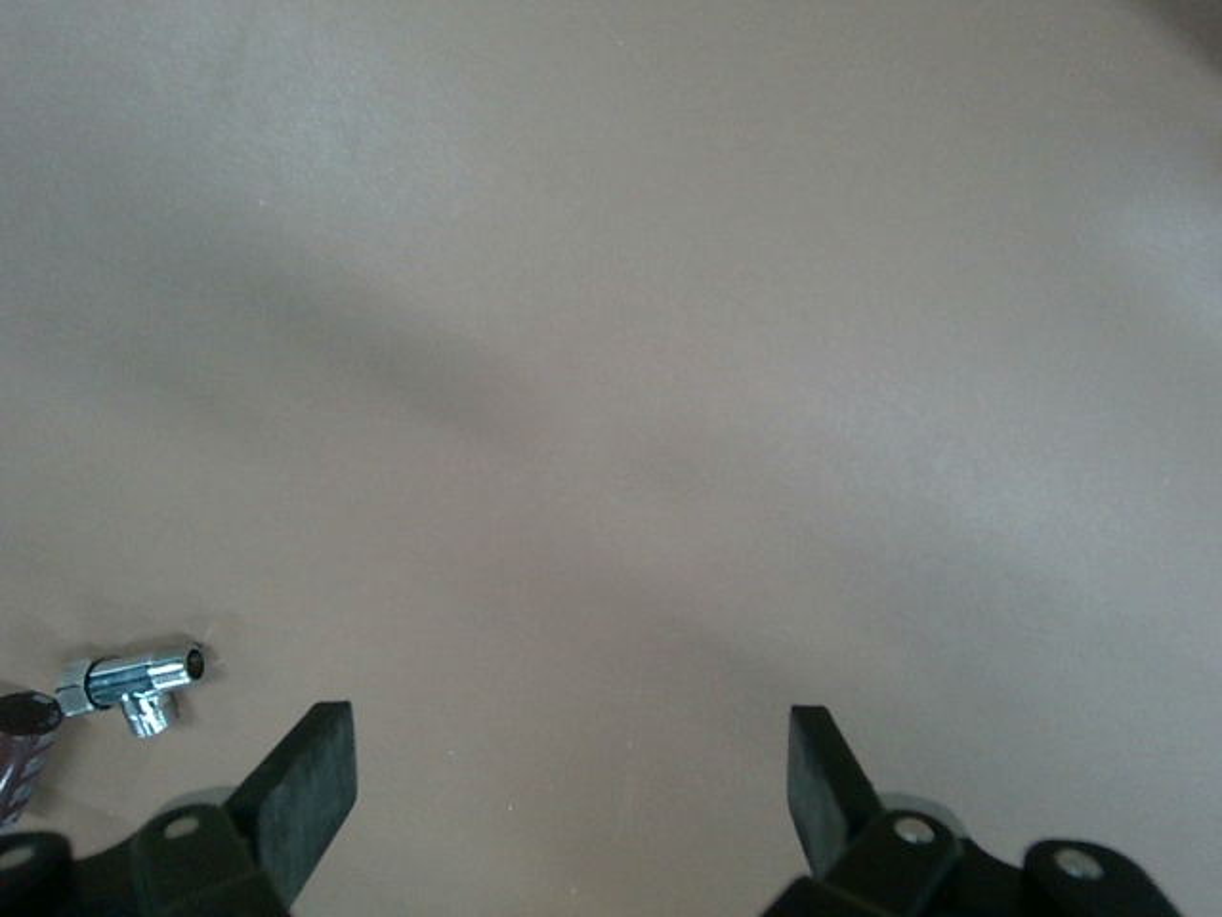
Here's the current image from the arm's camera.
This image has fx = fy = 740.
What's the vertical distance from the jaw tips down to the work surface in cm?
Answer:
around 17.8 cm
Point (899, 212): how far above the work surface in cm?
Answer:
around 0.0 cm
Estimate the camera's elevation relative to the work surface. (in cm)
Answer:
around 32.5 cm
